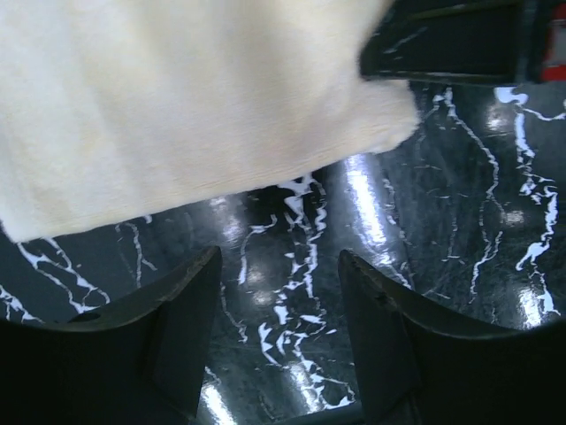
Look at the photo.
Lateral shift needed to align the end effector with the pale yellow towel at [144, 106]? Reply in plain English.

Something like 6.8 cm left.

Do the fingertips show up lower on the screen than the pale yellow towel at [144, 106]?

Yes.

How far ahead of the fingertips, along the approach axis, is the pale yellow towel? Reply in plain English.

That'd be 7.0 cm.

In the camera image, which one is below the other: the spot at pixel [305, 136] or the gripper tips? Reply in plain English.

The gripper tips appear below the spot at pixel [305, 136] in the camera image.

